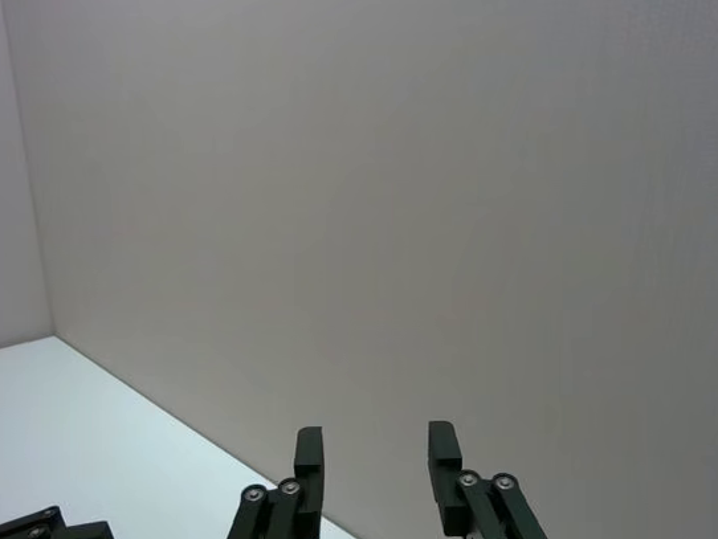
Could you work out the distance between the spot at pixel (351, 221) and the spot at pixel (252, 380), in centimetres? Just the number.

20.4

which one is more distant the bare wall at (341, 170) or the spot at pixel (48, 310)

spot at pixel (48, 310)

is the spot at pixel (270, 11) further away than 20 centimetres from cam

Yes.

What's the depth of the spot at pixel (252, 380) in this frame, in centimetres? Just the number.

48.3

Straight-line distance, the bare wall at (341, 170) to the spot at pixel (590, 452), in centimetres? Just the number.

23.4

